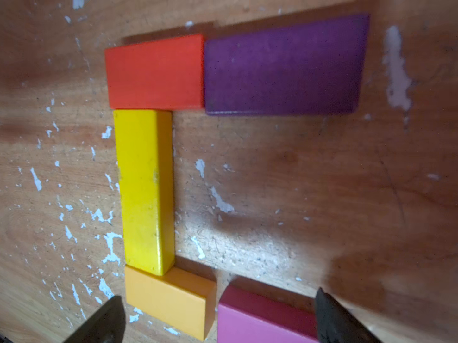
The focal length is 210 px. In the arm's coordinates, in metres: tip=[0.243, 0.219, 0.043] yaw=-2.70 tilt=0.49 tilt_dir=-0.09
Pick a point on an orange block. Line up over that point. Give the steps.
Orange block: at (167, 298)
Going straight down, the gripper lands at: (243, 270)
Gap right in the picture: about -0.042 m
Gap up in the picture: about -0.020 m
Picture right, in the arm's axes = (cos(yaw), sin(yaw)) = (cos(-2.70), sin(-2.70)) = (-0.904, -0.427)
Picture up, in the arm's axes = (-sin(yaw), cos(yaw)) = (0.427, -0.904)
Move = gap right * picture right + gap up * picture up = -0.042 * (-0.904, -0.427) + (-0.020) * (0.427, -0.904) = (0.029, 0.036) m
Goal = tip + move = (0.243, 0.219) + (0.029, 0.036) = (0.272, 0.255) m
Distance to move = sqrt(0.029^2 + 0.036^2) = 0.046 m
Already lined up (within 0.02 m)? 0.046 >= 0.02, so no
